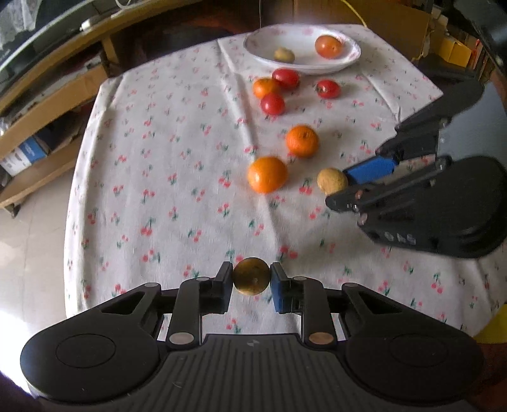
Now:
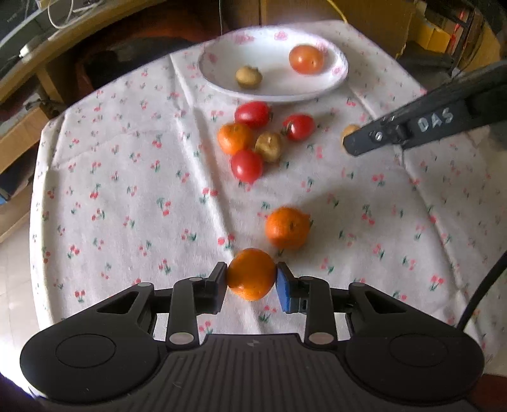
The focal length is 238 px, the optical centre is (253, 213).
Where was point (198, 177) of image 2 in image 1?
[235, 112]
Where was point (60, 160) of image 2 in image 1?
[117, 103]
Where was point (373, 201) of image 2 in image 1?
[371, 139]
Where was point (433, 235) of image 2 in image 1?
hidden
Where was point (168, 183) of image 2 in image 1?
[211, 115]
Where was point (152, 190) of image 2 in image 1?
[197, 119]
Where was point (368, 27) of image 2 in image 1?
[387, 32]
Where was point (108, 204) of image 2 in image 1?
[159, 128]
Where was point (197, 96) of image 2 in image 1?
[238, 67]
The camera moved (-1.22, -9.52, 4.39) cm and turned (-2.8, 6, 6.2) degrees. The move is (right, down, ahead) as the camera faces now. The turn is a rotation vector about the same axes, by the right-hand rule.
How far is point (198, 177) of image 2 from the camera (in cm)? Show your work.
In image 1: (235, 112)
Lens distortion: too large to triangulate
Estimated depth ≈ 21.0 cm
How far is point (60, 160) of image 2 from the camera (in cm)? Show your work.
In image 1: (117, 103)
Lens distortion: too large to triangulate
Estimated depth ≈ 23.0 cm
